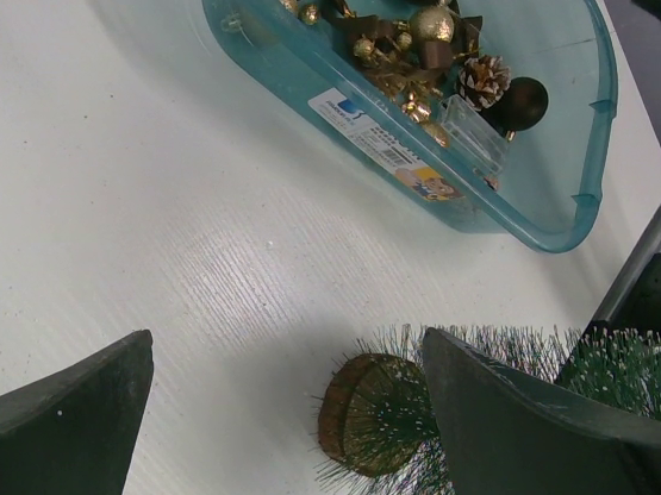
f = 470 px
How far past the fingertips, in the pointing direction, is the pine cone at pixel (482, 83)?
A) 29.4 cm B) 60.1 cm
A
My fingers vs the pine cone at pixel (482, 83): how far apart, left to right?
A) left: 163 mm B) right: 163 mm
B
